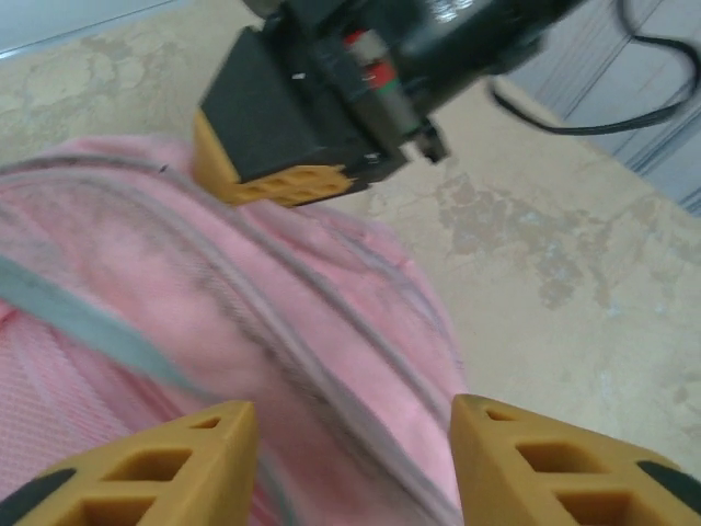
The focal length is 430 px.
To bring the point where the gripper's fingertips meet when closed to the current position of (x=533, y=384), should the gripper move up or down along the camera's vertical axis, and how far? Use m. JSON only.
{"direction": "down", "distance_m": 0.054}

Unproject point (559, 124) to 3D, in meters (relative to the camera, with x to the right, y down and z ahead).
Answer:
(0.237, -0.155, 0.476)

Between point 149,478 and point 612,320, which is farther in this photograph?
point 612,320

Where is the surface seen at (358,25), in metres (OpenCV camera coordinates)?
(0.004, -0.073, 0.132)

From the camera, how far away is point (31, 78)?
1.180 feet

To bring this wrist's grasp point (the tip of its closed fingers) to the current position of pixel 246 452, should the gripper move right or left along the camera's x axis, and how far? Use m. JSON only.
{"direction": "left", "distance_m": 0.022}

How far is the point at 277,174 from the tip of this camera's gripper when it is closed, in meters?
0.092

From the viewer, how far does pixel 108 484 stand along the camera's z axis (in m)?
0.061

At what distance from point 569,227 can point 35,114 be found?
467mm

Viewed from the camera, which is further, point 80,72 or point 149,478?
point 80,72

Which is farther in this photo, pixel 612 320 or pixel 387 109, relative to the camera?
pixel 612 320

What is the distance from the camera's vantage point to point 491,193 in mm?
397

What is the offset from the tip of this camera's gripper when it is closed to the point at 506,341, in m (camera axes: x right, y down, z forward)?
(0.119, 0.025, 0.231)

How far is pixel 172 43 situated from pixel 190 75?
0.157 ft

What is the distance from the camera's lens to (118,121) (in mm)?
355

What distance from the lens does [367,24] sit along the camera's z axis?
0.432 feet

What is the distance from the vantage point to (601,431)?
304 millimetres

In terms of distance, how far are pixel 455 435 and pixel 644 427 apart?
0.306 metres

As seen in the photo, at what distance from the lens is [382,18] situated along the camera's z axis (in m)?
0.131

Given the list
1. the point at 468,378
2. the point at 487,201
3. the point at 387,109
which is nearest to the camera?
the point at 387,109

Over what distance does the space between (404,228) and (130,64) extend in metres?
0.292

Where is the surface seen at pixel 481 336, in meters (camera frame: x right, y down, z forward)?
(0.101, 0.056, 0.322)

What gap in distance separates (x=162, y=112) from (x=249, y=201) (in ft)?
0.833

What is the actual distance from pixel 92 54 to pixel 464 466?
0.458m

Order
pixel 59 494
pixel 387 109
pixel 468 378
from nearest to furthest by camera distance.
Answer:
1. pixel 59 494
2. pixel 387 109
3. pixel 468 378

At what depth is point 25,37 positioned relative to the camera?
383 mm

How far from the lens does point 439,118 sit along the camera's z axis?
437 millimetres
